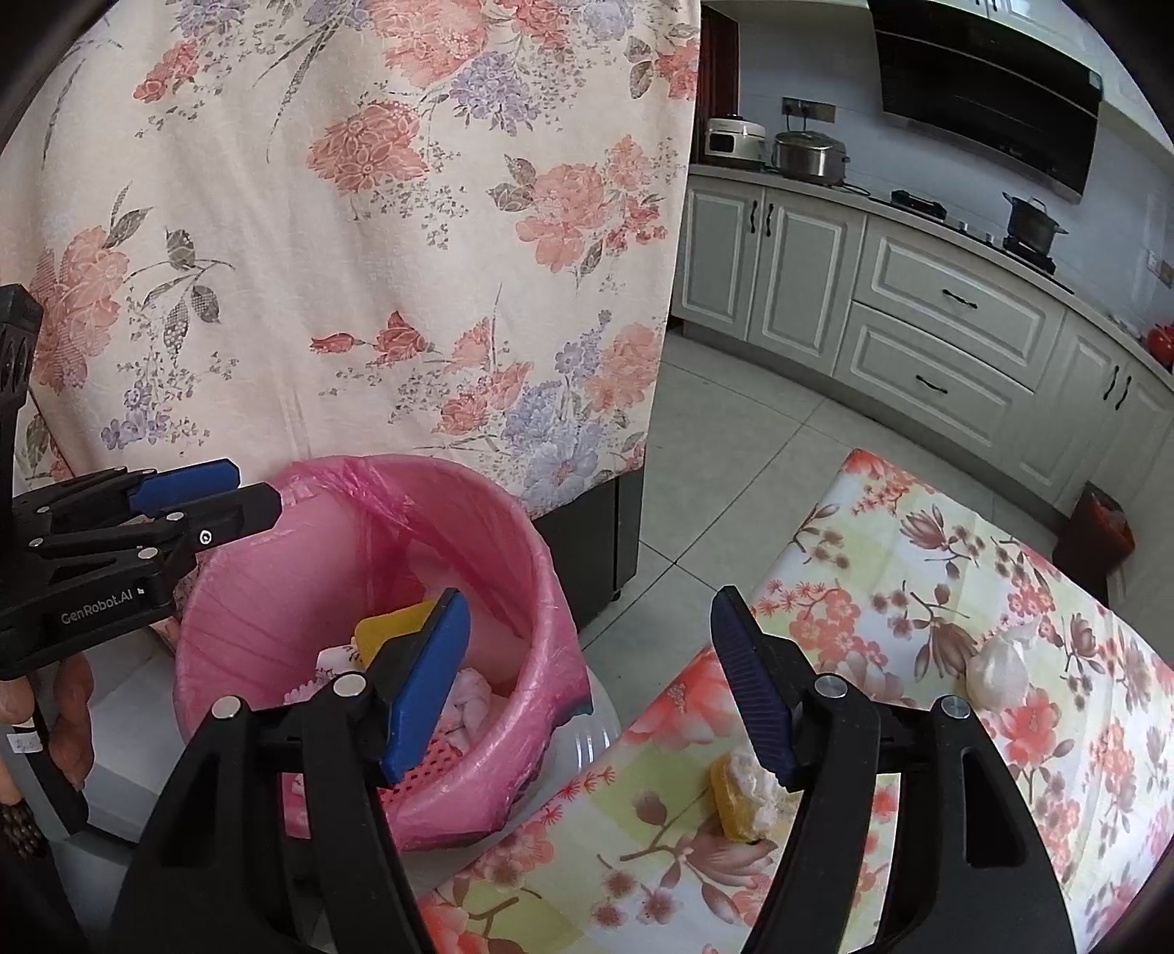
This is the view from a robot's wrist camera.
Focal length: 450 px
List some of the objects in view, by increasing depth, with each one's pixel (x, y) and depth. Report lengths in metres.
1. pink trash bin: [354, 539], 0.314 m
2. white kitchen cabinet: [939, 385], 1.165 m
3. white kitchen cabinet: [810, 251], 1.278 m
4. white rice cooker: [734, 141], 1.342 m
5. white kitchen cabinet: [722, 221], 1.443 m

